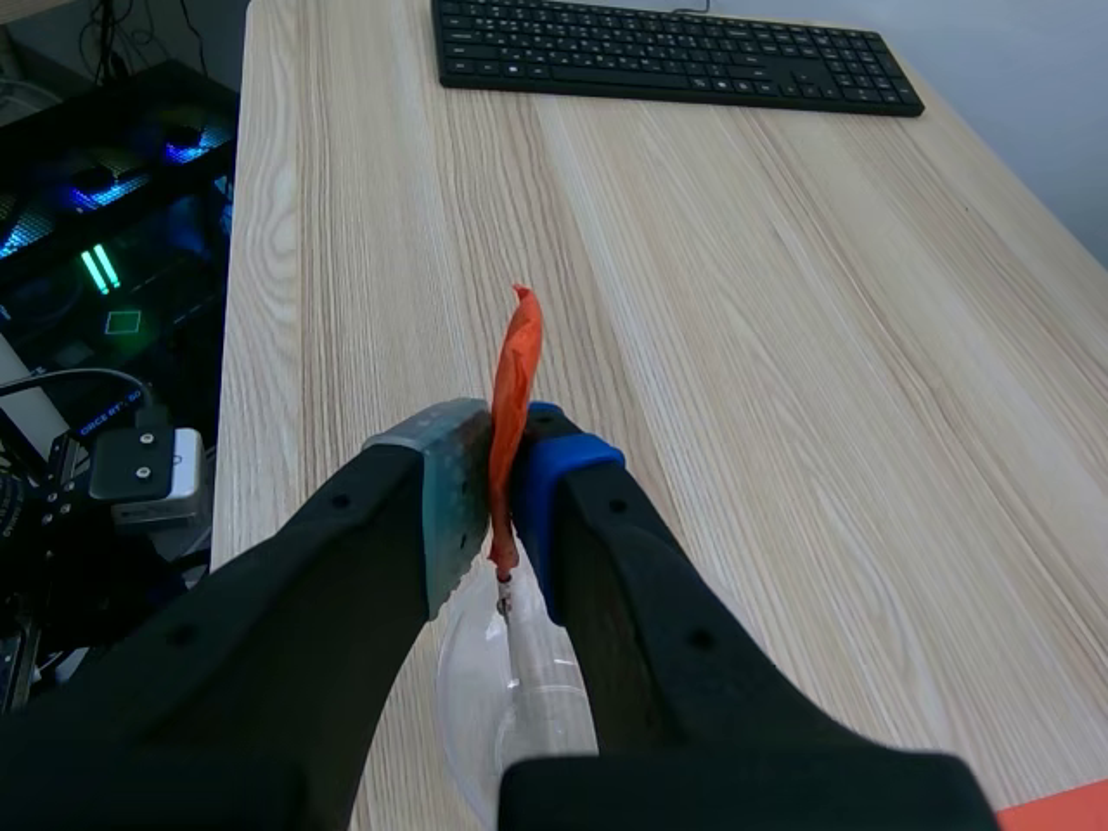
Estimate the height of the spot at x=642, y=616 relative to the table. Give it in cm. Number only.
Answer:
20.7
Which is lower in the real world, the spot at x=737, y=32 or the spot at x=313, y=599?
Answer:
spot at x=737, y=32
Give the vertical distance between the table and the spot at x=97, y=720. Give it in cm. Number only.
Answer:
21.0
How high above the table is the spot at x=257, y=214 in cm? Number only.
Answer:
0.0
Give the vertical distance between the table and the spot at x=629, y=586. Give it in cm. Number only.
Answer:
20.4
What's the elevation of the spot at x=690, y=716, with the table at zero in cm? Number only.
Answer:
21.4
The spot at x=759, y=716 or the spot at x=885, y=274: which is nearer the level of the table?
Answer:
spot at x=885, y=274
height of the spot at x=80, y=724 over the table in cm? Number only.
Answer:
21.0
